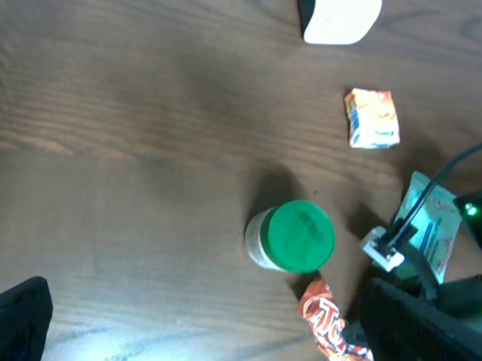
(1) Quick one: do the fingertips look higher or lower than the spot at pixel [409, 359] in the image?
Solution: higher
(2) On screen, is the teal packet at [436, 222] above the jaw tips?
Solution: yes
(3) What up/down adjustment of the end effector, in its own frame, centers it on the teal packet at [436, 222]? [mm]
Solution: 142 mm down
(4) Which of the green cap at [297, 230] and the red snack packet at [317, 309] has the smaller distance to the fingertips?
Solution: the green cap
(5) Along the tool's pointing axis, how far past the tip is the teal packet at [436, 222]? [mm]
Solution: ~255 mm
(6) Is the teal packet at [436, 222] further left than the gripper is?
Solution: no
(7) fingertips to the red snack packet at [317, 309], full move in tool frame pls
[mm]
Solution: 123 mm to the right; 205 mm down; 181 mm forward
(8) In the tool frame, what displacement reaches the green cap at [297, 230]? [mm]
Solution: 85 mm to the right; 97 mm down; 175 mm forward
